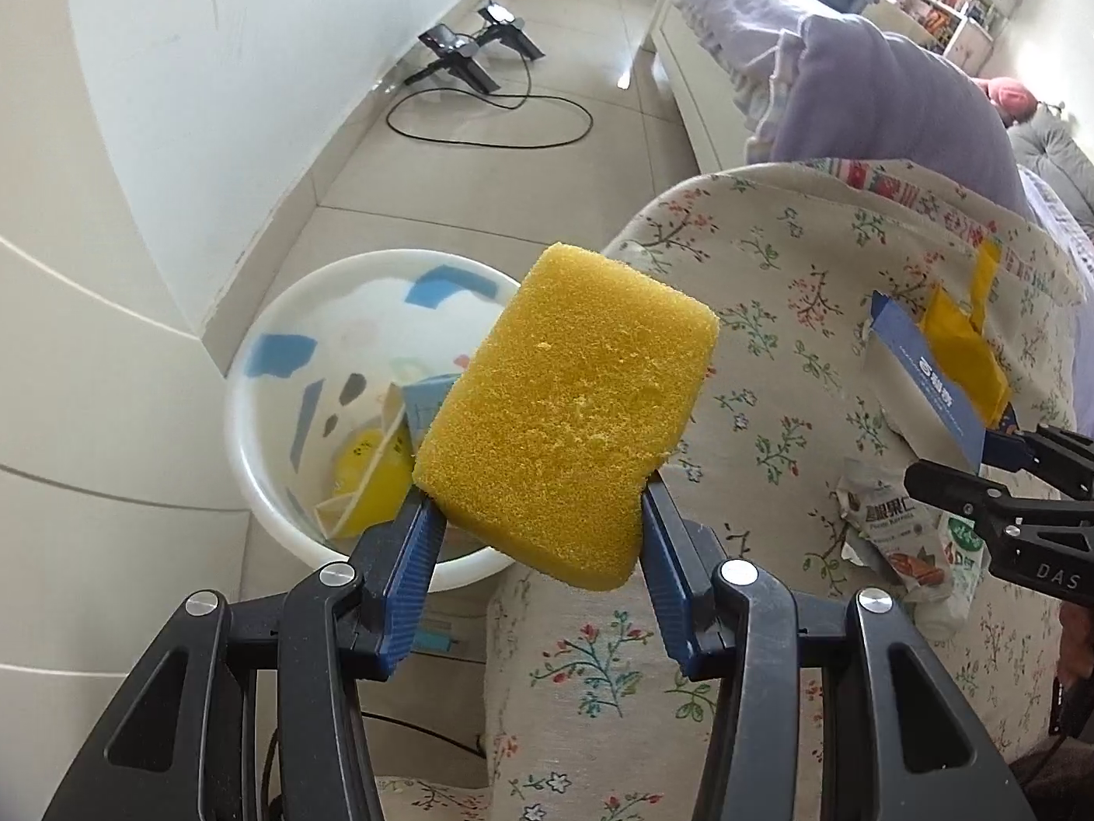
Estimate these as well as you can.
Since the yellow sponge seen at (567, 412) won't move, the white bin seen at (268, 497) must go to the right in the image to meet it.
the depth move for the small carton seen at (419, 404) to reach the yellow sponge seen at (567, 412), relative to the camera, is closer
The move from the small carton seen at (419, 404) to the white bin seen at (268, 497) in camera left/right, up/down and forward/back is 38 millimeters left, 30 millimeters down and 138 millimeters back.
